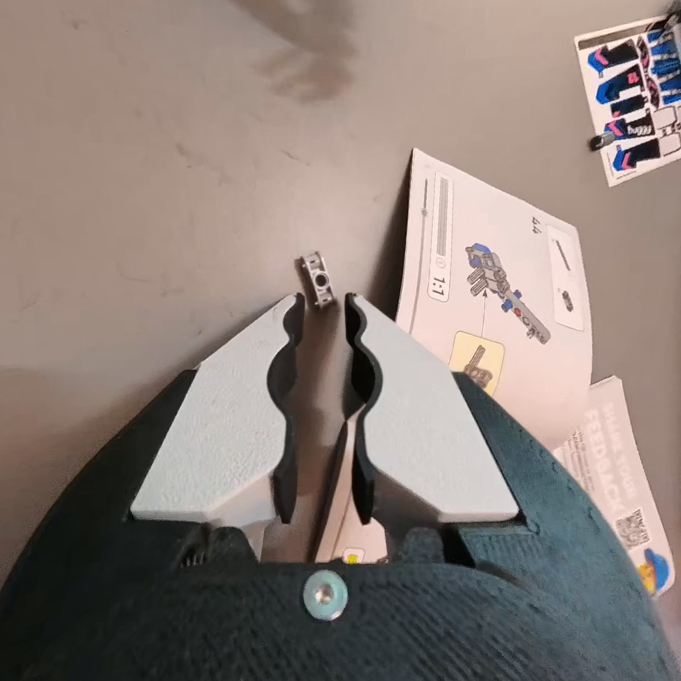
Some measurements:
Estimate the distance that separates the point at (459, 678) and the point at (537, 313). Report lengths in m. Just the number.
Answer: 0.159
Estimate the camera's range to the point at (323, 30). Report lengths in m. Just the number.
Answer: 0.152
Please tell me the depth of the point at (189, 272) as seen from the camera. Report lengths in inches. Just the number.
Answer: 5.5
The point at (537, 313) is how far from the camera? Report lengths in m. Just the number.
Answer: 0.175
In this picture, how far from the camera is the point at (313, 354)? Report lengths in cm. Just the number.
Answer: 15.9
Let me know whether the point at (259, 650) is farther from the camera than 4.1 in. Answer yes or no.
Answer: No.
